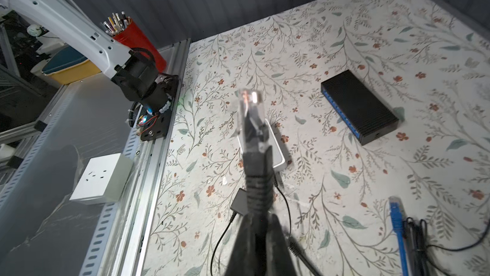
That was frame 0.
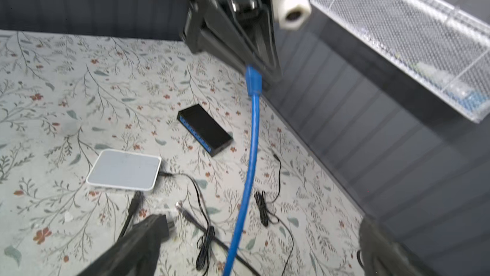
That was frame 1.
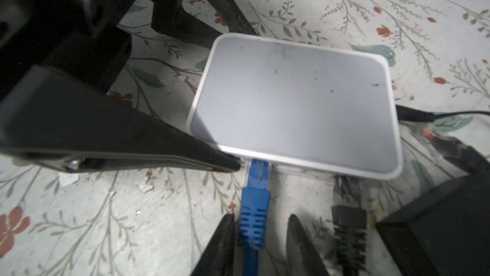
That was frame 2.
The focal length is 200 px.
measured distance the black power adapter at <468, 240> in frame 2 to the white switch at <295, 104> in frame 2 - 8 centimetres
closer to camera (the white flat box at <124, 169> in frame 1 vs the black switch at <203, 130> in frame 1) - The white flat box
